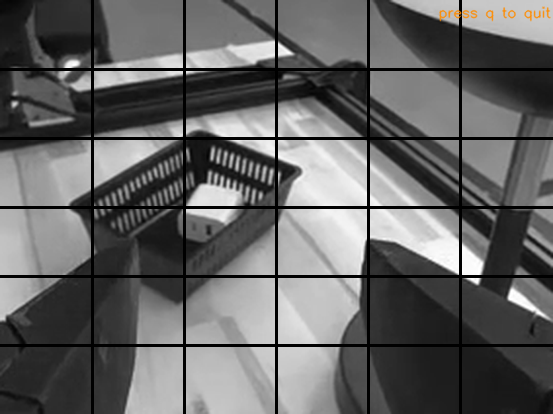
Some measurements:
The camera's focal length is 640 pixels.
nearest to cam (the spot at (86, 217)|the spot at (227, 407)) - The spot at (227, 407)
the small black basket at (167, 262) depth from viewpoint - 43.9 centimetres
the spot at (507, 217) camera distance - 32.8 centimetres
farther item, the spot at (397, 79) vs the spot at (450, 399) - The spot at (397, 79)
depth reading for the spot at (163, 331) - 43.7 centimetres
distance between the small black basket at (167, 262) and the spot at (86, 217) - 7.2 centimetres
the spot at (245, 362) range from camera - 42.0 centimetres
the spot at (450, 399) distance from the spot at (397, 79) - 304.3 centimetres
